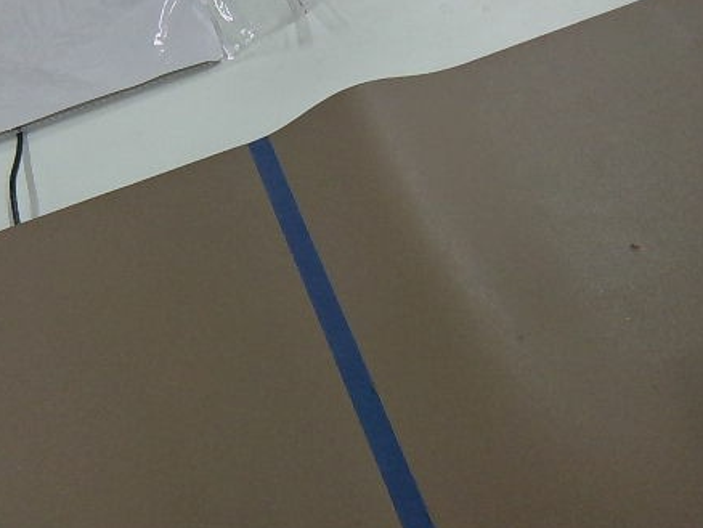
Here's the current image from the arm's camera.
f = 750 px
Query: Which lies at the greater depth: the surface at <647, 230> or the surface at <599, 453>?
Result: the surface at <647, 230>
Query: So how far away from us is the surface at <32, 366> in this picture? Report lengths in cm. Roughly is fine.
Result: roughly 30 centimetres
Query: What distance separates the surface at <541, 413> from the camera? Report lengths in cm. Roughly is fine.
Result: roughly 27 centimetres
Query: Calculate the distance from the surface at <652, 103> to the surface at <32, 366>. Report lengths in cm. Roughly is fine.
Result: roughly 29 centimetres
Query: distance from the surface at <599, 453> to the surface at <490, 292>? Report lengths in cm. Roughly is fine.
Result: roughly 7 centimetres
